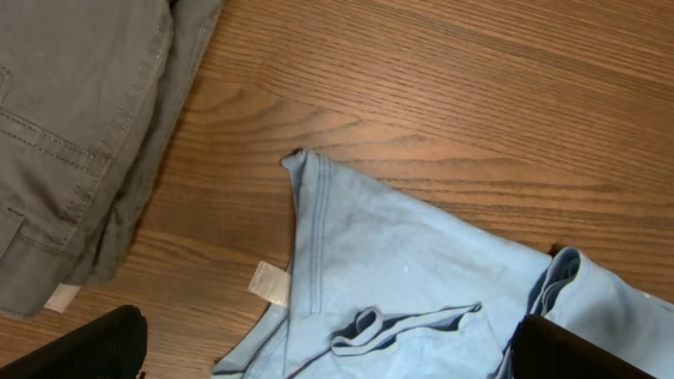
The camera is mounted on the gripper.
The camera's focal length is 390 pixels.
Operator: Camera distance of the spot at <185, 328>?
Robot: 30.9 centimetres
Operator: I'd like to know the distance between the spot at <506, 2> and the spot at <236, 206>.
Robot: 27.2 centimetres
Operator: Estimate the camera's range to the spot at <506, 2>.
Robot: 31.4 centimetres
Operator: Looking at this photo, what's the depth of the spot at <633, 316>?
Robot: 33.7 centimetres
